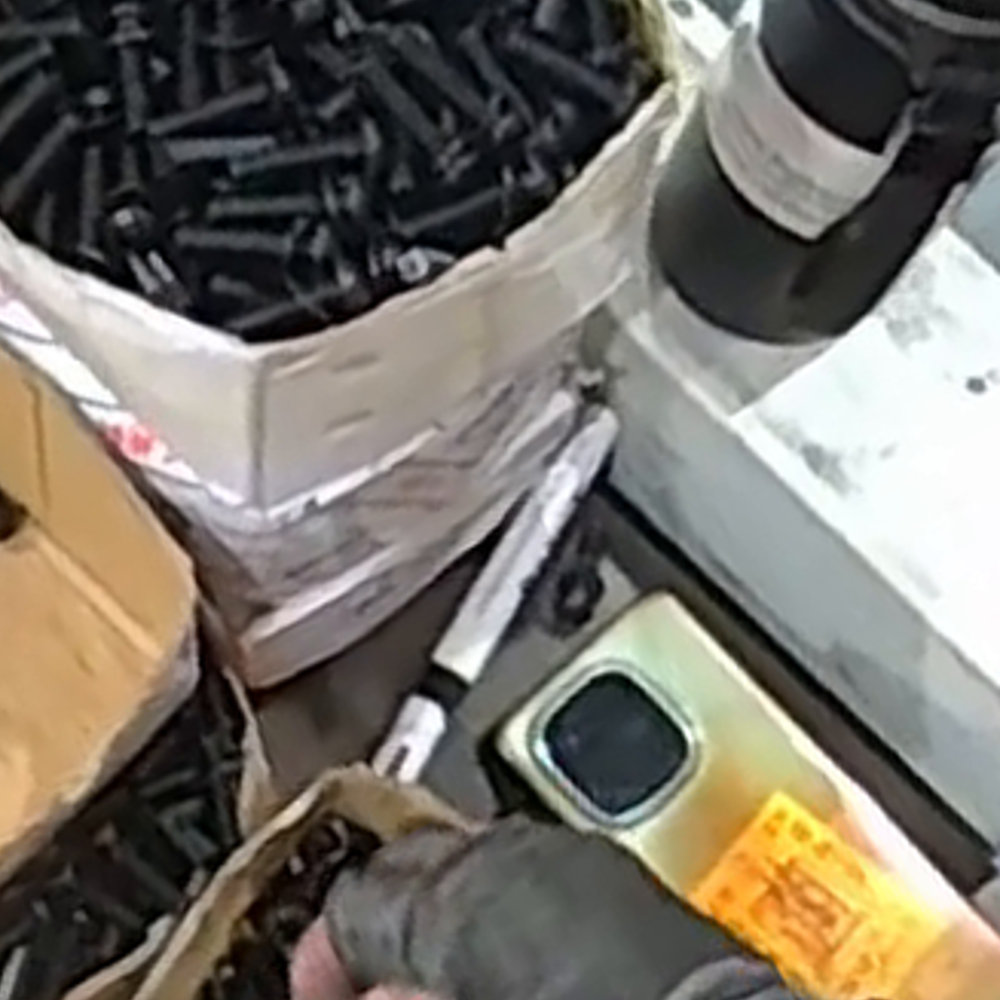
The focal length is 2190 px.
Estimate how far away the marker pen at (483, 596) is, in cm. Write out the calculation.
Edge pixels: (606, 407), (388, 777)
True size across the view ≈ 13.6 cm
Size in the image = √((606 − 388)² + (777 − 407)²) = 429 px
Distance from the camera = focal length × true size / size in the image = 2190 × 13.6 / 429 = 69.4 cm
